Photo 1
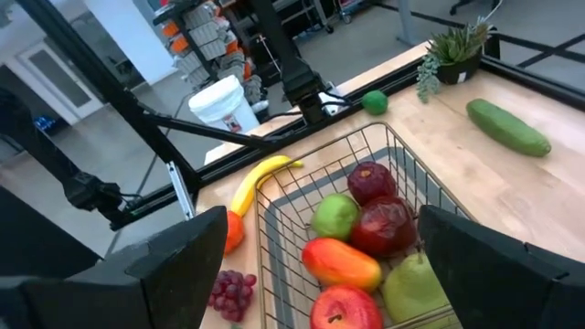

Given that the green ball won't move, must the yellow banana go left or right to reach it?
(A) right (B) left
A
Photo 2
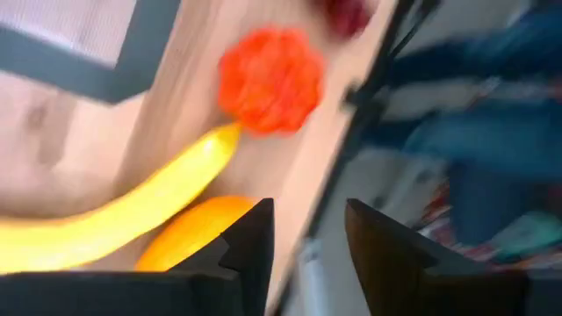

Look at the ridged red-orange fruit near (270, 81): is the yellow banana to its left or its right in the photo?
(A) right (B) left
B
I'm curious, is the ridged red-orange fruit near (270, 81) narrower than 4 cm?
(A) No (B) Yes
A
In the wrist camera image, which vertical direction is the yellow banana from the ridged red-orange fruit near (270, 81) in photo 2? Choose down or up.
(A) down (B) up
A
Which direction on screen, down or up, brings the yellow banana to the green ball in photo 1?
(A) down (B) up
B
